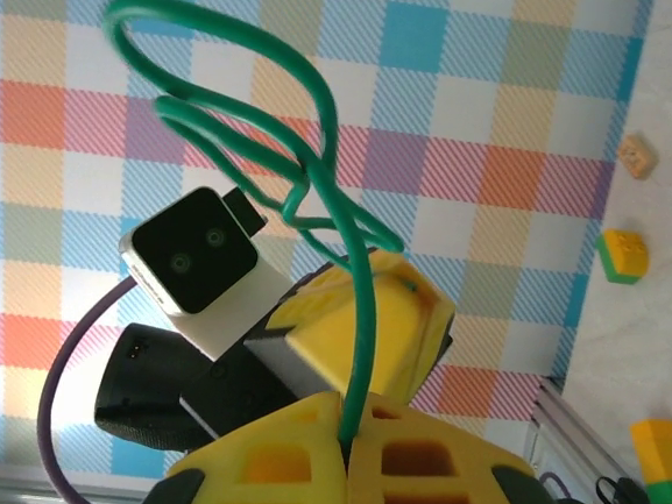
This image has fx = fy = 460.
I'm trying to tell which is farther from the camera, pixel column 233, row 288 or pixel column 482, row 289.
Given pixel column 233, row 288 and pixel column 482, row 289, the farther one from the lens is pixel column 482, row 289.
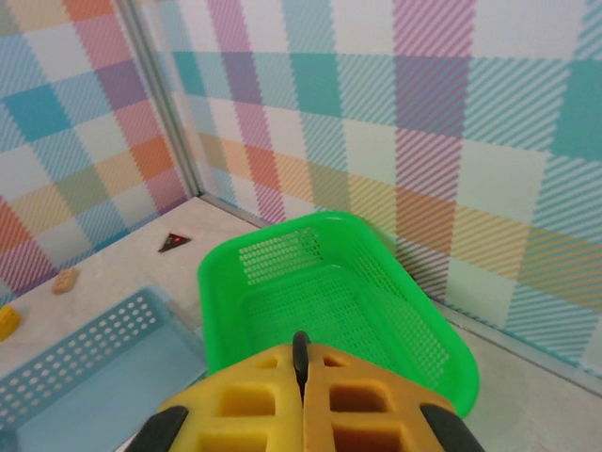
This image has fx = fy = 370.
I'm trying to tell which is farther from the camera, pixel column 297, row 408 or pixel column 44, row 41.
Given pixel column 297, row 408 and pixel column 44, row 41, the farther one from the lens is pixel column 44, row 41.
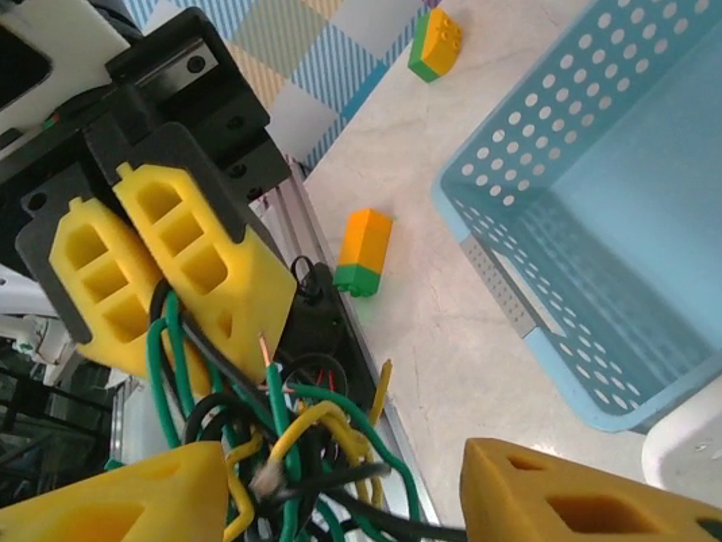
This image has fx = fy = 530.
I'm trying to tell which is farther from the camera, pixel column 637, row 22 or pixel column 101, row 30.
Given pixel column 637, row 22 and pixel column 101, row 30, the farther one from the lens is pixel column 637, row 22.
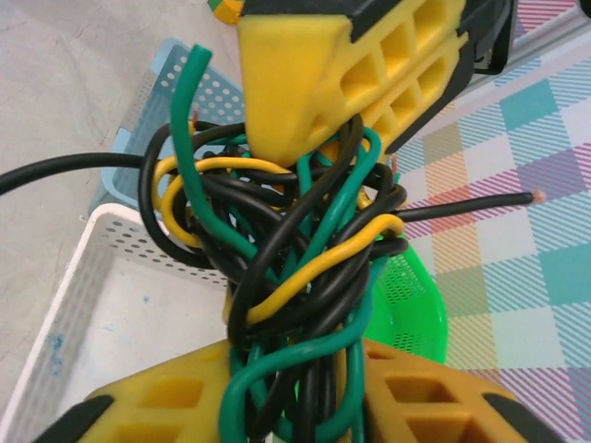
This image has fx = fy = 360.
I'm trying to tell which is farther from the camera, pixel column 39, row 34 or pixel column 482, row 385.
Given pixel column 39, row 34 and pixel column 482, row 385, the farther one from the lens is pixel column 39, row 34.
